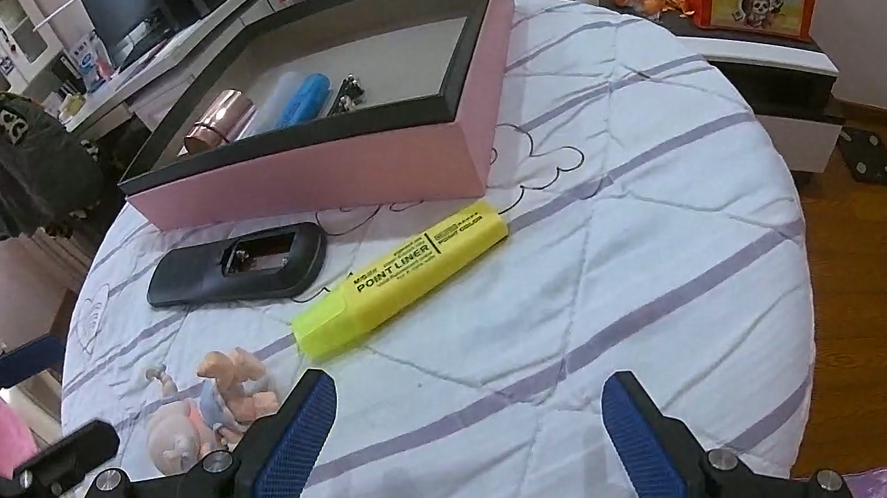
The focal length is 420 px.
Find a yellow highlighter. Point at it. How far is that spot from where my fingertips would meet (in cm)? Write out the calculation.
Where the fingertips would meet: pixel (470, 384), depth ≈ 12.9 cm
Yellow highlighter: pixel (405, 266), depth ≈ 17.3 cm
Ahead = object depth - fingertip depth = 17.3 - 12.9 = 4.4 cm
Right of the fingertips ≈ -2.6 cm
Down from the fingertips ≈ -3.8 cm
Straight-line distance = √(ahead² + right² + down²) = √(4.4² + (-2.6)² + (-3.8)²) = 6.4 cm
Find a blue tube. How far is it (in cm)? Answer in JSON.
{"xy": [301, 98], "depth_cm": 27.6}
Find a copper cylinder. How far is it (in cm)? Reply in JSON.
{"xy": [216, 119], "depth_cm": 25.9}
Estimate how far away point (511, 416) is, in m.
0.14
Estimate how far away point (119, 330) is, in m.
0.23
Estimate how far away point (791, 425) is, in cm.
11.0
